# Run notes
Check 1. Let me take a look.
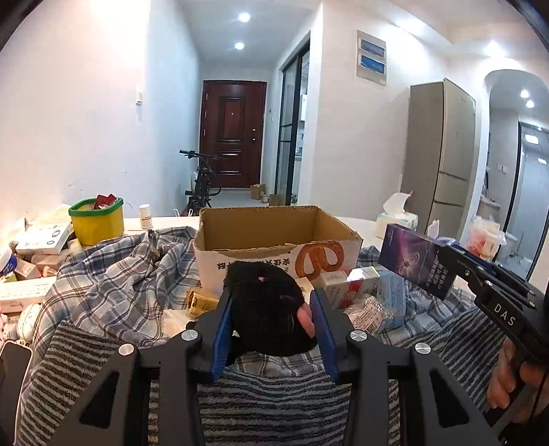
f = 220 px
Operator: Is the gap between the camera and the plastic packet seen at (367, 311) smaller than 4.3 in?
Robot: no
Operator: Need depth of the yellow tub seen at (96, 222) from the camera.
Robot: ~14.2 in
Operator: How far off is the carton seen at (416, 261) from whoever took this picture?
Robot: ~7.5 in
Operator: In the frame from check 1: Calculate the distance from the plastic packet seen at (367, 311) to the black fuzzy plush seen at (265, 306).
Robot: ~6.3 in
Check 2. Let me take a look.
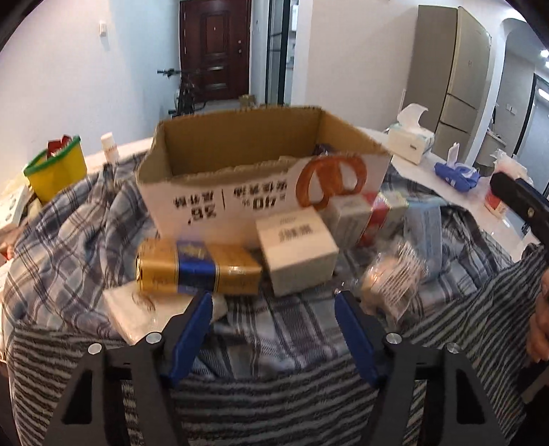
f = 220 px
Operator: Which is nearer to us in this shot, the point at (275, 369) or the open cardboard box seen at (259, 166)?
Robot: the point at (275, 369)
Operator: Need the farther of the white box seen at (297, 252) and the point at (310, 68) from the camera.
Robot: the point at (310, 68)
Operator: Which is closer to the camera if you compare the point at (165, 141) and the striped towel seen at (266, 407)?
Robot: the striped towel seen at (266, 407)
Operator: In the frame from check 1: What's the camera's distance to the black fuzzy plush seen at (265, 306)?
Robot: ~4.1 in
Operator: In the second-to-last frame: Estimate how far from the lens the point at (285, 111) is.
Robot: ~111.1 in
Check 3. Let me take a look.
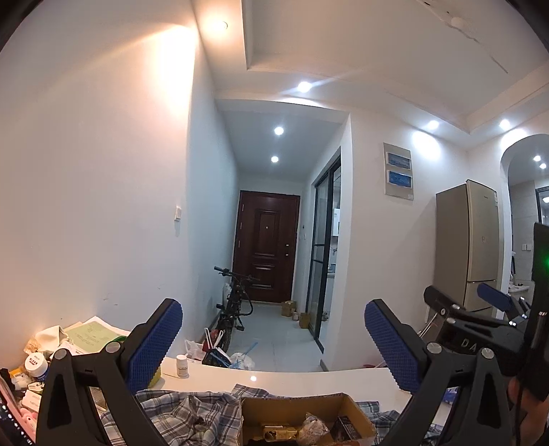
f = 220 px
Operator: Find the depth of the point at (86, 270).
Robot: ~20.9 in
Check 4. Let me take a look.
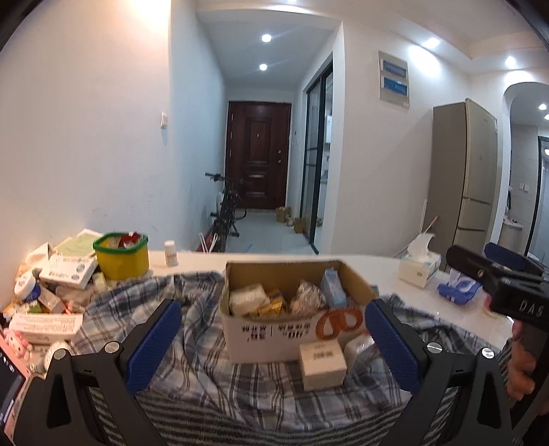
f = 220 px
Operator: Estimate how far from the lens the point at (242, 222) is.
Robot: ~140.6 in
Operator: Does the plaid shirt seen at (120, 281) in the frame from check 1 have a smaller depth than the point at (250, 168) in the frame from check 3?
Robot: yes
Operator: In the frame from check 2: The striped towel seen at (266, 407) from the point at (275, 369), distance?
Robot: ~1.1 in
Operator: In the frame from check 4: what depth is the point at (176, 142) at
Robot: ~58.1 in
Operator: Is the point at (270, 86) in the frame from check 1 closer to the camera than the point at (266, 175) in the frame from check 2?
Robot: no
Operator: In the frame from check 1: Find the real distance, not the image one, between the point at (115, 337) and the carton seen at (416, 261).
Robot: ~13.4 in
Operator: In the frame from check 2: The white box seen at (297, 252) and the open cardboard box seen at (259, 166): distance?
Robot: ~2.6 in
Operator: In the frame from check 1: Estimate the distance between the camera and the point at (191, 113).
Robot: ~111.9 in
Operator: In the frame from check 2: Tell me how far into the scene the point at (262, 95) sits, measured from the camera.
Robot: ~115.2 in
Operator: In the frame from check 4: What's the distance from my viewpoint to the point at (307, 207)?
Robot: ~119.8 in
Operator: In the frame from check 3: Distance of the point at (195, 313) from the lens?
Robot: ~72.8 in
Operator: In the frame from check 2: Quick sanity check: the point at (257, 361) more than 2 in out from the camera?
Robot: yes
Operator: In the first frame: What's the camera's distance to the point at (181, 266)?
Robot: ~13.6 in
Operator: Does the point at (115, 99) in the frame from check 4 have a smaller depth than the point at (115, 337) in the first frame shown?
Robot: no
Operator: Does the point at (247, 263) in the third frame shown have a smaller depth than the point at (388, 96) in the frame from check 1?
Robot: no
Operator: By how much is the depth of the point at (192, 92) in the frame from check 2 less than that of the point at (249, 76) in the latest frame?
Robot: 40.1 in
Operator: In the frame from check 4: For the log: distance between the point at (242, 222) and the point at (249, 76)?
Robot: ~97.8 in
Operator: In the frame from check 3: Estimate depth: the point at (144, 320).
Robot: ~36.2 in
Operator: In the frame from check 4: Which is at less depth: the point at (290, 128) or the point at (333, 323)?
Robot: the point at (333, 323)
